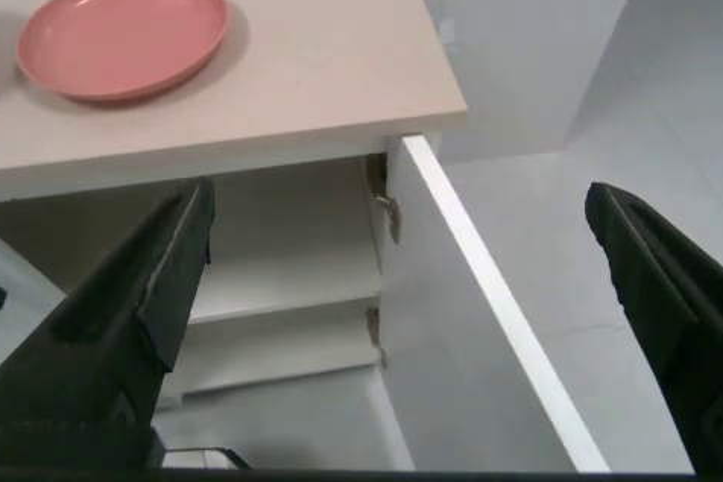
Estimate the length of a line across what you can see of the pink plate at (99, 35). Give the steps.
Actual span ~ 16.7 cm
Opposite edges: (20, 35), (222, 35)
Apparent span = 222 - 20 = 202 px
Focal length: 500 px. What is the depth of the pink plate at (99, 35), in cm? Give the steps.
Depth = focal length * actual span / apparent span = 500 * 16.7 / 202 = 41.3 cm
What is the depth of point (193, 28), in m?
0.436
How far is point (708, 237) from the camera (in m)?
1.194
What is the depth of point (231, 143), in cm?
37.6
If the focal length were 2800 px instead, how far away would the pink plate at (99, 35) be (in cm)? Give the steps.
Depth = focal length * actual span / apparent span = 2800 * 16.7 / 202 = 231.5 cm
